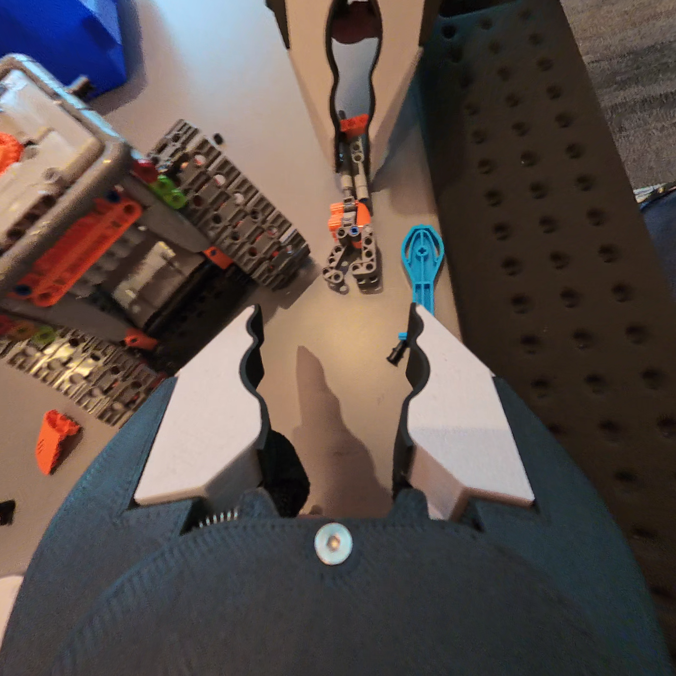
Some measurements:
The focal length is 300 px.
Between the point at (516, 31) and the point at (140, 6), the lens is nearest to the point at (516, 31).
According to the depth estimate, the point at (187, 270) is 0.172 meters from the camera.
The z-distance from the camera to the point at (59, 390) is 0.158 meters.
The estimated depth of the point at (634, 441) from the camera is 0.134 meters.
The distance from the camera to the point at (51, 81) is 0.119 meters.
